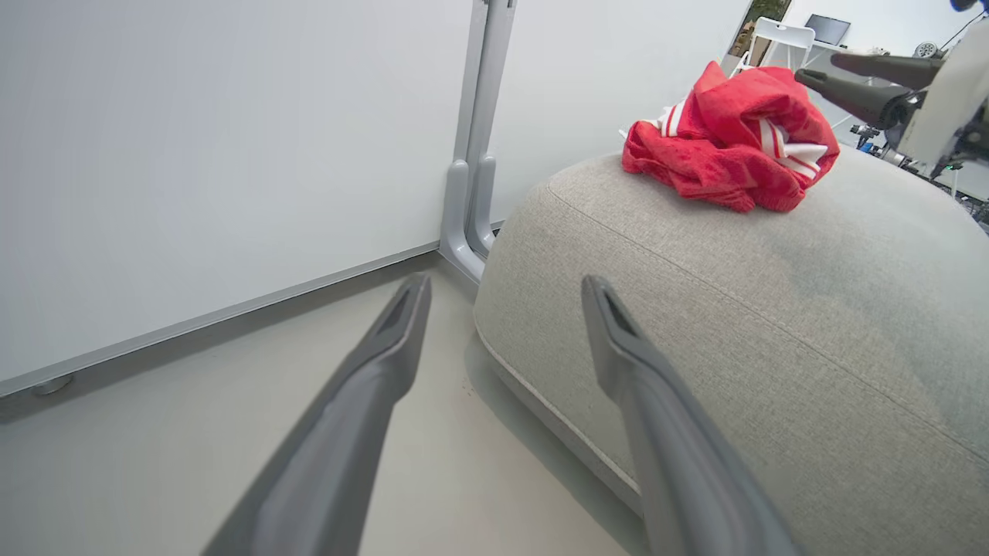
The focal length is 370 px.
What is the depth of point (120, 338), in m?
0.449
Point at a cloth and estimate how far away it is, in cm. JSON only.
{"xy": [739, 145], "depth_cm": 33.1}
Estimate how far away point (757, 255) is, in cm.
32.7
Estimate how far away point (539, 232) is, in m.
0.407
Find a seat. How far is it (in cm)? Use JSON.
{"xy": [788, 35], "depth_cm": 247.7}
